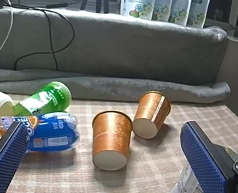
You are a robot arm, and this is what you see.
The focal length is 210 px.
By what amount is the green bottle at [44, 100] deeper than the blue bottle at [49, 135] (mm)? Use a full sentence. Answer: Compared with the blue bottle at [49, 135], the green bottle at [44, 100] is farther from the lens by 74 mm.
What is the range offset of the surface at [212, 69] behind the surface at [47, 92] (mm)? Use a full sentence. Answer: With the surface at [47, 92] set to zero depth, the surface at [212, 69] sits at 222 mm.
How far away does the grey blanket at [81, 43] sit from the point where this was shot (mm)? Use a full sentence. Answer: The distance from the camera to the grey blanket at [81, 43] comes out to 503 mm.
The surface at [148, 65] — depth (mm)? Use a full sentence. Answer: The distance from the camera to the surface at [148, 65] comes out to 569 mm.
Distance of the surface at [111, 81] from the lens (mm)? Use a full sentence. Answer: From the look of it, the surface at [111, 81] is 527 mm from the camera.
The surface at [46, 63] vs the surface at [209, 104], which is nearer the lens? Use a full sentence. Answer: The surface at [46, 63] and the surface at [209, 104] differ in depth, and the closer of them is the surface at [46, 63].
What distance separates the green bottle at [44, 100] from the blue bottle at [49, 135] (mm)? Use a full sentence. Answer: As the crow flies, the green bottle at [44, 100] to the blue bottle at [49, 135] is 96 mm.
